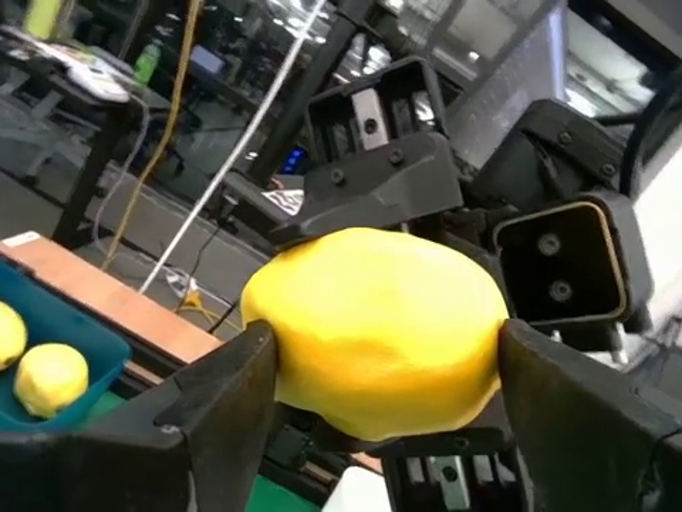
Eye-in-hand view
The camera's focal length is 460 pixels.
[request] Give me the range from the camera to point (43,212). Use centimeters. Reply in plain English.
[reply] Seen from the camera, point (43,212) lies at a depth of 194.4 cm.
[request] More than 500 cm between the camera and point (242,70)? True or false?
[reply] false
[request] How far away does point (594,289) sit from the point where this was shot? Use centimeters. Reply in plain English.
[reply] In camera coordinates, point (594,289) has a depth of 17.2 cm.
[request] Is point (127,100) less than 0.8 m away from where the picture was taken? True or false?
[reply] false
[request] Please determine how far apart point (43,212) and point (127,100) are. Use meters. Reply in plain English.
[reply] Straight-line distance, point (43,212) to point (127,100): 0.722 m.
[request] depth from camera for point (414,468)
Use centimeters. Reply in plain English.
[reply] The camera sees point (414,468) at a depth of 19.2 cm.
